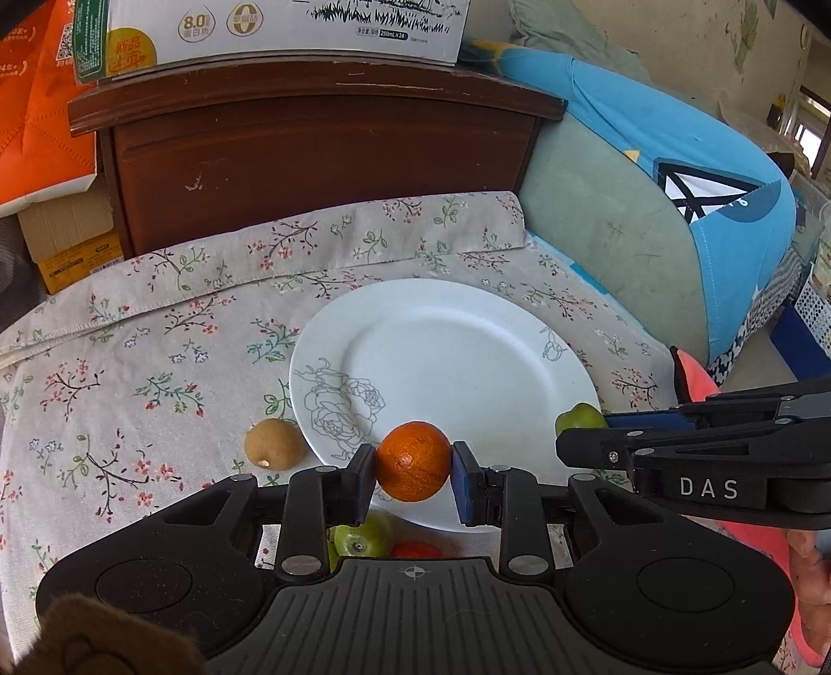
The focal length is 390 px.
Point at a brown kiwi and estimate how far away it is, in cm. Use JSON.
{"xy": [274, 445], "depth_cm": 18.1}
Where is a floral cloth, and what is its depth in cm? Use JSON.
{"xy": [156, 333], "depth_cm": 24.2}
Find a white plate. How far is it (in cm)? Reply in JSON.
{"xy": [468, 333], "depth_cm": 29.2}
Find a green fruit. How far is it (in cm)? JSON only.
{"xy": [361, 540], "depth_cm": 14.9}
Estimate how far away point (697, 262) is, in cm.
30.1
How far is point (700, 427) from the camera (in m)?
0.147
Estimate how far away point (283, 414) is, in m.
0.218
